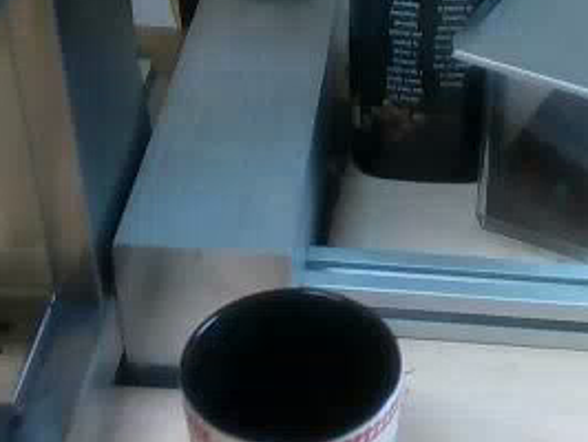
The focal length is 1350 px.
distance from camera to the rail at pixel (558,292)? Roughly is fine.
Roughly 25 in.

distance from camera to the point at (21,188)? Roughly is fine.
Roughly 22 in.

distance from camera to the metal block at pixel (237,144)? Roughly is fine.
Roughly 25 in.

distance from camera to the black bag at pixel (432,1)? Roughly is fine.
Roughly 27 in.

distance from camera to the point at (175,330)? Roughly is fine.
Roughly 24 in.

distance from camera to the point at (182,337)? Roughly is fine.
Roughly 24 in.

